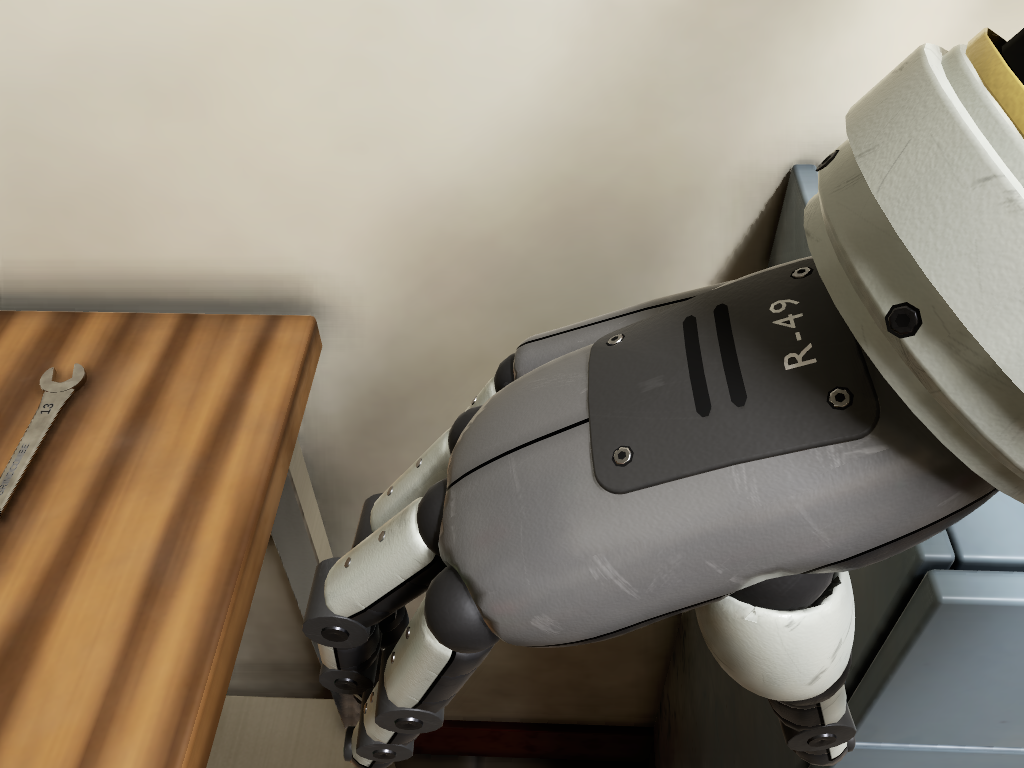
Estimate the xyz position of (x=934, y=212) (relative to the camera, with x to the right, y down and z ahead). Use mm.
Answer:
(46, -19, 95)

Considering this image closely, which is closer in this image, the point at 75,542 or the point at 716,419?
the point at 716,419

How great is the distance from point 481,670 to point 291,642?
0.240 metres

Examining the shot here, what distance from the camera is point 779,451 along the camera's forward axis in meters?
0.117

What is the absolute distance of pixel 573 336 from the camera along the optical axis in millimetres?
163

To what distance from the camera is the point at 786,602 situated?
127mm

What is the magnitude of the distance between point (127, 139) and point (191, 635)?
1.069 feet

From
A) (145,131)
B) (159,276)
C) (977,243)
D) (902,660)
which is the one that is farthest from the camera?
(159,276)

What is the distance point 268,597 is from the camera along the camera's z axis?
3.306ft

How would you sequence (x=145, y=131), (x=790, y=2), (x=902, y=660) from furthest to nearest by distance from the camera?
(x=145, y=131) > (x=790, y=2) > (x=902, y=660)

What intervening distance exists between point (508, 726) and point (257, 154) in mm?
915

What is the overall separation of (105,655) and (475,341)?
348 mm

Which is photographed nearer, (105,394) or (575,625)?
(575,625)

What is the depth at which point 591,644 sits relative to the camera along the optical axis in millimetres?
1056

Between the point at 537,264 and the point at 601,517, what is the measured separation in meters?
0.527

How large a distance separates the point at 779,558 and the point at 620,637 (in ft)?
3.168

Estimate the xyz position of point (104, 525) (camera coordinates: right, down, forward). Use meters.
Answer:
(-0.245, 0.085, 0.528)

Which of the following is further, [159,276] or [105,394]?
[159,276]

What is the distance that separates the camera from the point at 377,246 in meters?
0.636

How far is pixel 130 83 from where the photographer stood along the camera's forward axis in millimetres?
551

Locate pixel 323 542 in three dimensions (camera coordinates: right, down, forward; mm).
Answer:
(-176, 148, 818)

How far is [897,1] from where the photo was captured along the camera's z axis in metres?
0.495

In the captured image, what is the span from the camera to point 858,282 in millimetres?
105
